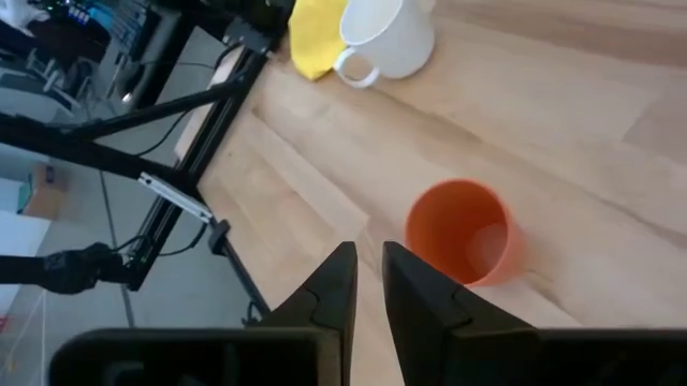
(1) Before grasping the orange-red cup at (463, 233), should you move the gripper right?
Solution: Yes.
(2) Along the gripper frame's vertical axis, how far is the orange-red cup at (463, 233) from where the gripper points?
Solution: Down 9.2 centimeters.
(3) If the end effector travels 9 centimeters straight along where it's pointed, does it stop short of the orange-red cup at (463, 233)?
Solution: Yes.
